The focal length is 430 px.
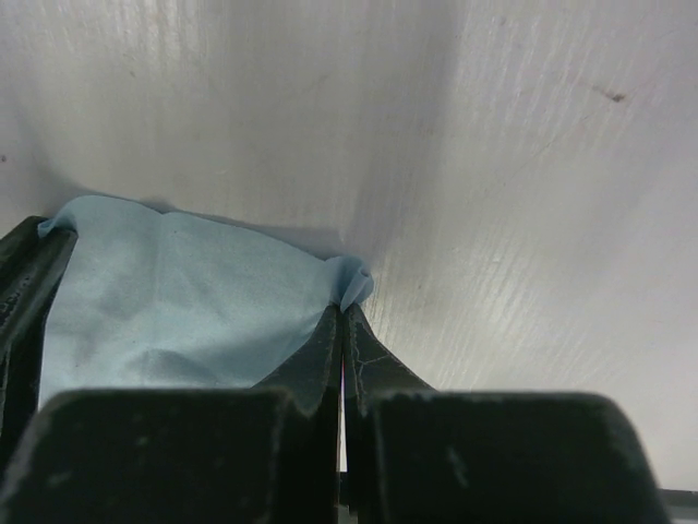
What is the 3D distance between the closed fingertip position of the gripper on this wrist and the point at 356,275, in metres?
0.02

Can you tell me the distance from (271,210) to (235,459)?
0.10 m

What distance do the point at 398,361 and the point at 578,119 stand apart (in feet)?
0.25

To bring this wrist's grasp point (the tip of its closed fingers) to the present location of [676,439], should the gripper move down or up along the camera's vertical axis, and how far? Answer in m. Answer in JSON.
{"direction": "down", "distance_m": 0.070}

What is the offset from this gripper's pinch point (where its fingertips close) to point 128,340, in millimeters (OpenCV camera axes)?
(-80, 11, 7)

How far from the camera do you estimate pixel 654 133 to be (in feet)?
0.35

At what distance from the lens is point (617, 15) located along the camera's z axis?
0.301ft

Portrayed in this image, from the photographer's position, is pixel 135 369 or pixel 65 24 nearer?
pixel 65 24

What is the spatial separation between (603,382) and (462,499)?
18.2 cm

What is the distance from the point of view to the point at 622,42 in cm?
9.5

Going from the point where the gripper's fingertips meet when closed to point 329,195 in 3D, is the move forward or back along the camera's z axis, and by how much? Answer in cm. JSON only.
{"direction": "back", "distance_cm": 2.8}

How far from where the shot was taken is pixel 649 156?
0.11 m

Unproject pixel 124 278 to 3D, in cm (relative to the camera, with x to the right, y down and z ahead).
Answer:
(-7.3, 0.5, 13.9)

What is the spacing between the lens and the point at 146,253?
5.22 inches

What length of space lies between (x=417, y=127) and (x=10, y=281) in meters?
0.11

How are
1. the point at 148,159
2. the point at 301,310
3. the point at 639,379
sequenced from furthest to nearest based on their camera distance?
the point at 639,379 > the point at 301,310 > the point at 148,159

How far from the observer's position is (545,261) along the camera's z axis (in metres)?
0.14

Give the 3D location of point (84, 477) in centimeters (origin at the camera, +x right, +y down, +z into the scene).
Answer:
(-1.9, 1.5, 3.0)

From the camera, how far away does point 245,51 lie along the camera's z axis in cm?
9.7

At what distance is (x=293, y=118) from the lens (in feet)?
0.35

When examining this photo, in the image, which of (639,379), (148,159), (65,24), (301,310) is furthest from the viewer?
(639,379)

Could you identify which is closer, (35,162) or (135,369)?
(35,162)

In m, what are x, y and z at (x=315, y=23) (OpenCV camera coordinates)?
(-0.007, -0.053, 0.093)

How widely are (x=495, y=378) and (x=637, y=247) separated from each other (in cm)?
7.5

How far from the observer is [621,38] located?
94mm

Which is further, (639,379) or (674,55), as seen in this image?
(639,379)

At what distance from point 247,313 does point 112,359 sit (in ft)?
0.20
